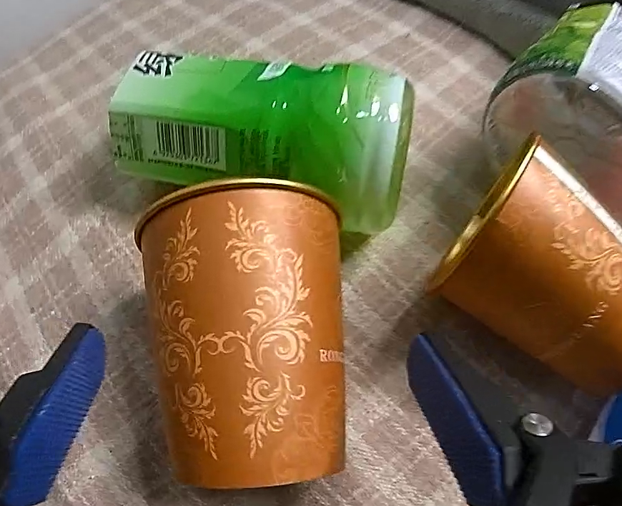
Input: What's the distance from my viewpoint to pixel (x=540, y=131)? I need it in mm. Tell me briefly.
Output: In camera coordinates, pixel (x=540, y=131) has a depth of 148 millimeters.
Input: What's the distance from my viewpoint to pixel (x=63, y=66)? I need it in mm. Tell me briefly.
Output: In camera coordinates, pixel (x=63, y=66) has a depth of 260 millimeters.
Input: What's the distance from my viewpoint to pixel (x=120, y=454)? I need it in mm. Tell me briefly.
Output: In camera coordinates, pixel (x=120, y=454) has a depth of 151 millimeters.
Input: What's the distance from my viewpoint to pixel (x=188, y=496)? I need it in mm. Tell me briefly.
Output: In camera coordinates, pixel (x=188, y=496) has a depth of 145 millimeters.
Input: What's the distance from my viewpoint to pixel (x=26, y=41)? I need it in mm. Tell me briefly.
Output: In camera coordinates, pixel (x=26, y=41) has a depth of 323 millimeters.
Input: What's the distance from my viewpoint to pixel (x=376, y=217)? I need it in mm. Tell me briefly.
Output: In camera coordinates, pixel (x=376, y=217) has a depth of 161 millimeters.
